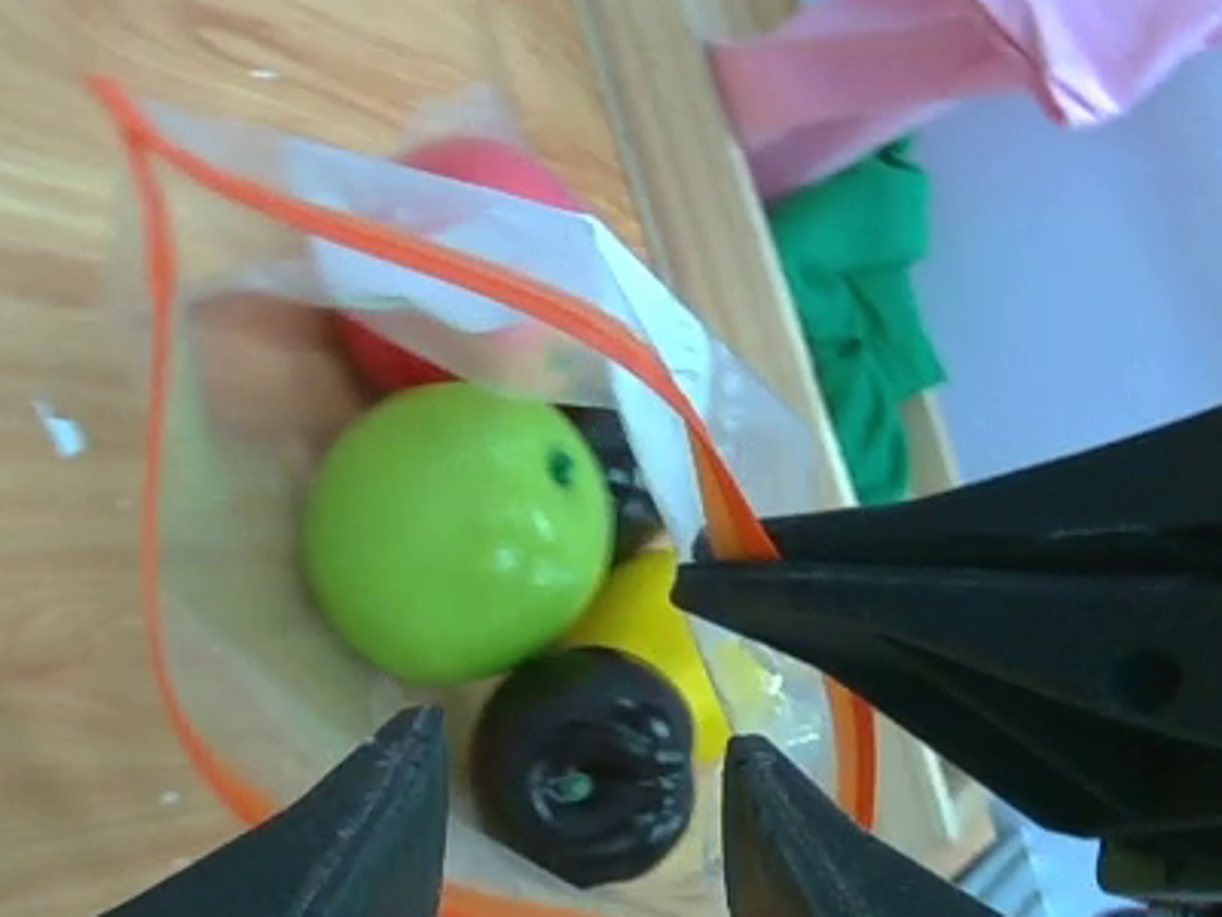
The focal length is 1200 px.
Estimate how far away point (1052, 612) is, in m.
0.15
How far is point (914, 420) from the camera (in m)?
0.74
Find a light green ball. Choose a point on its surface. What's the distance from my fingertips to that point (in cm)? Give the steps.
Where the fingertips would meet: pixel (580, 749), depth ≈ 14.9 cm
Light green ball: pixel (456, 530), depth ≈ 29.3 cm
Ahead = object depth − fingertip depth = 29.3 − 14.9 = 14.4 cm
Right of the fingertips ≈ -3.1 cm
Down from the fingertips ≈ -3.6 cm
Straight-line distance = √(ahead² + right² + down²) = √(14.4² + (-3.1)² + (-3.6)²) = 15.2 cm
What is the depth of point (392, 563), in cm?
29.5
